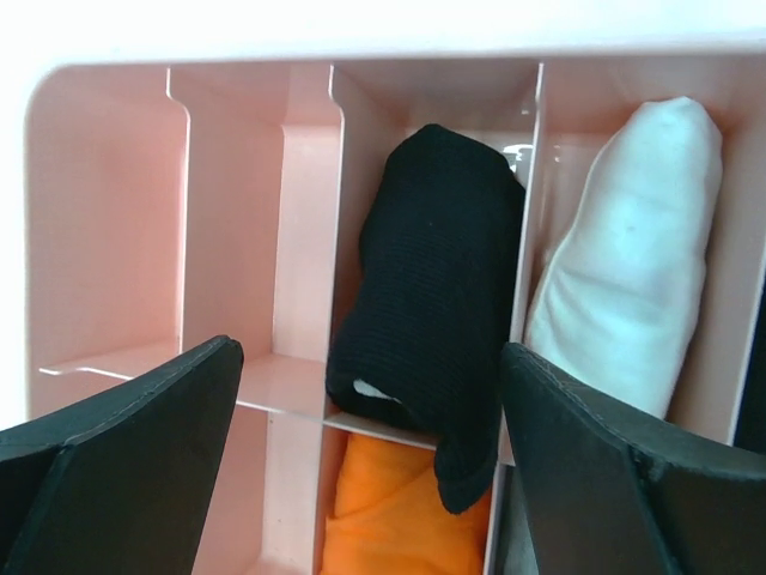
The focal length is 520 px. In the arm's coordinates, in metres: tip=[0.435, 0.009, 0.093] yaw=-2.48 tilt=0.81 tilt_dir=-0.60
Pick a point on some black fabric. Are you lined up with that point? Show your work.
Black fabric: at (420, 336)
Where the gripper would land if lowered straight down: (372, 349)
Gap right in the image ≈ 0.013 m
Gap up in the image ≈ 0.004 m
Image right, in the arm's axes = (cos(yaw), sin(yaw)) = (cos(-2.48), sin(-2.48)) = (-0.789, -0.614)
Image up, in the arm's axes = (-sin(yaw), cos(yaw)) = (0.614, -0.789)
Move = gap right × image right + gap up × image up = 0.013 × (-0.789, -0.614) + 0.004 × (0.614, -0.789) = (-0.008, -0.011) m
Goal = tip + move = (0.435, 0.009) + (-0.008, -0.011) = (0.427, -0.002) m
Distance to move = √((-0.008)² + (-0.011)²) = 0.014 m
Lined up (within 0.02 m)? 0.014 < 0.02, so yes
